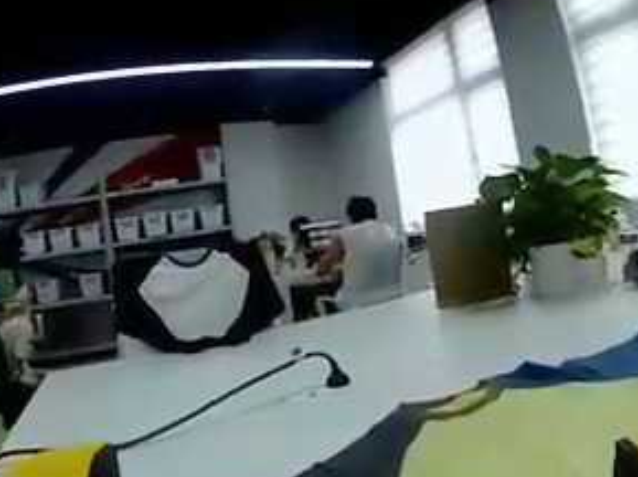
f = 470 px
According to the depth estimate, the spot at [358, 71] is 4.82m from the camera.
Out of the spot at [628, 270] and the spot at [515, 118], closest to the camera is the spot at [628, 270].
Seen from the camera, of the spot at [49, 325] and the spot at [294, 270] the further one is the spot at [49, 325].
